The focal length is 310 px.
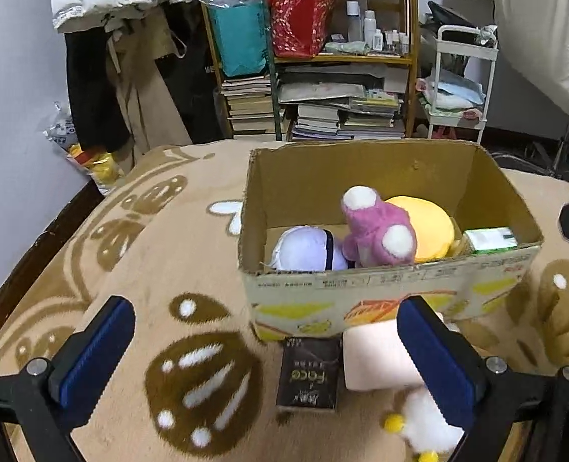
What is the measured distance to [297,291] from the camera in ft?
0.67

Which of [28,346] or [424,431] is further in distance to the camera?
[28,346]

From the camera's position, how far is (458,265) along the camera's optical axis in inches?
7.45

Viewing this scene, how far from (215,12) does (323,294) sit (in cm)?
92.6

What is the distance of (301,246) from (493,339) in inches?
8.53

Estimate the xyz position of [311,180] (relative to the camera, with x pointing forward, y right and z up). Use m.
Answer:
(0.311, 0.028, 0.051)

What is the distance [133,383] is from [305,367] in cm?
16.0

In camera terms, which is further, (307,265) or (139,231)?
(139,231)

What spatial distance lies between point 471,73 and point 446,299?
1257 millimetres

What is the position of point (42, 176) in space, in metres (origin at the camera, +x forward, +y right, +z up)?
(0.885, -0.889, 0.185)

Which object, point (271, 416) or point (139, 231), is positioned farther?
point (139, 231)

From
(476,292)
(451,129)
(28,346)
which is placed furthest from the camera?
(451,129)

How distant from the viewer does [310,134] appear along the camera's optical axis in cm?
110.0

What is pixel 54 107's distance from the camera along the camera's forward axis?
0.86 m

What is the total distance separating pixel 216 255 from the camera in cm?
34.3

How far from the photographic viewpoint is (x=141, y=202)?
45.3 cm

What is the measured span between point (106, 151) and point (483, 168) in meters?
1.09

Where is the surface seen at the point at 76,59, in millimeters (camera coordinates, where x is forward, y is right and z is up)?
(711, -653, 532)

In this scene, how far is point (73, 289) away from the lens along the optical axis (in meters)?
0.34

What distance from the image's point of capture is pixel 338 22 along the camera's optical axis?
0.90 m

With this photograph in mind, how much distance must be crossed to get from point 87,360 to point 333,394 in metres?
0.20

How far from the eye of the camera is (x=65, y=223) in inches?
40.47

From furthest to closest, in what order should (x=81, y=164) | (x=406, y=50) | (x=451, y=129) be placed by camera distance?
(x=451, y=129)
(x=81, y=164)
(x=406, y=50)
